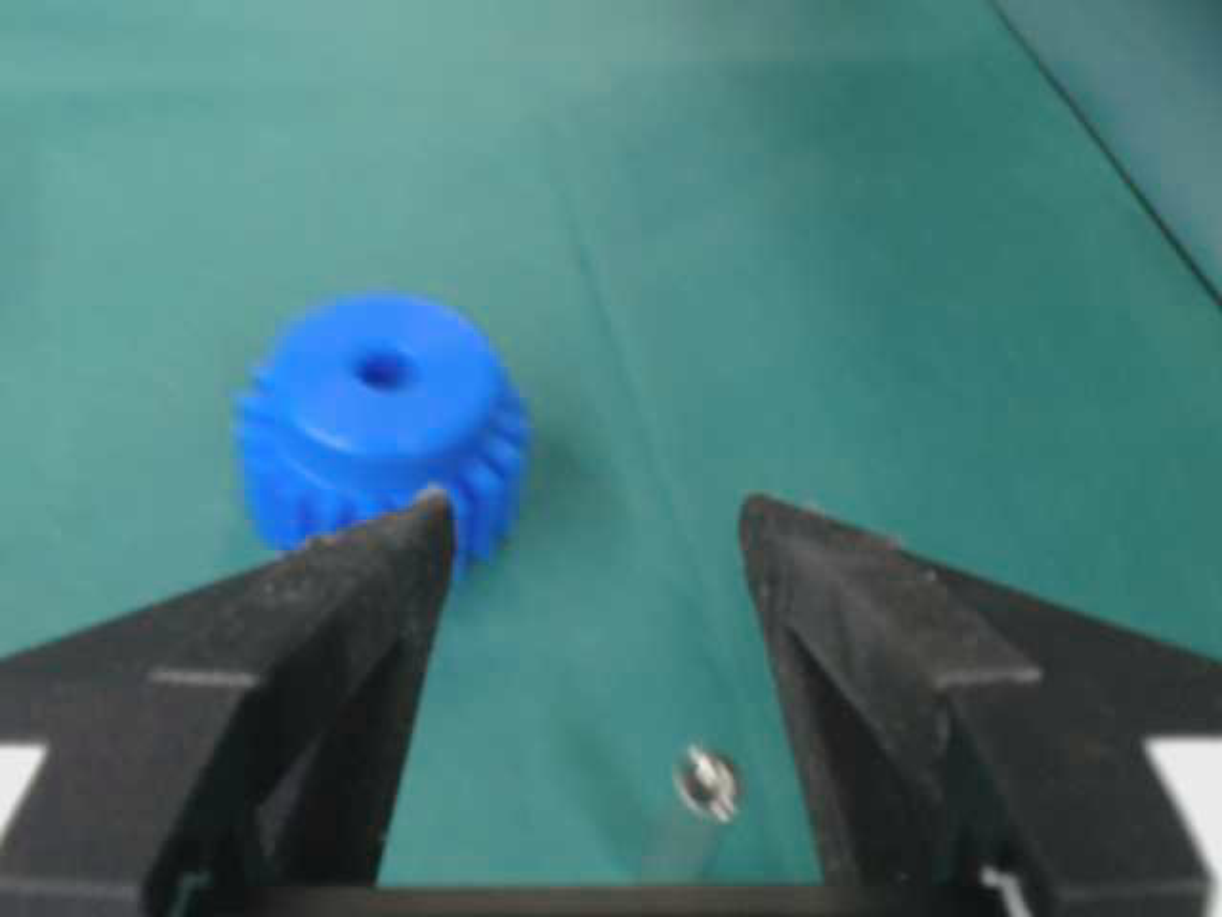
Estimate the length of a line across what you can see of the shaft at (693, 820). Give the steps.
Actual size ~ 1.2 cm
Opposite edges: (667, 811), (725, 831)
Apparent size = sqrt((725 - 667)**2 + (831 - 811)**2) = 61 px
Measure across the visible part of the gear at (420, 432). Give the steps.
Actual size ~ 6.5 cm
Opposite edges: (238, 407), (526, 447)
Apparent size = sqrt((526 - 238)**2 + (447 - 407)**2) = 291 px
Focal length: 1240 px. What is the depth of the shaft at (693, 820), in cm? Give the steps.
Depth = focal length * actual size / apparent size = 1240 * 1.2 / 61 = 24.4 cm
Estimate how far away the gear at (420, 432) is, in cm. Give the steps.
Depth = focal length * actual size / apparent size = 1240 * 6.5 / 291 = 27.7 cm
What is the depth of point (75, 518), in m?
0.287
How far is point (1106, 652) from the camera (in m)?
0.094
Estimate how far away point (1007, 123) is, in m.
0.458
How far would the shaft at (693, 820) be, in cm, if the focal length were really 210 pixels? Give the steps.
Depth = focal length * actual size / apparent size = 210 * 1.2 / 61 = 4.1 cm
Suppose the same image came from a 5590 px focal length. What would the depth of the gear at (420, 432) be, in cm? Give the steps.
Depth = focal length * actual size / apparent size = 5590 * 6.5 / 291 = 124.9 cm
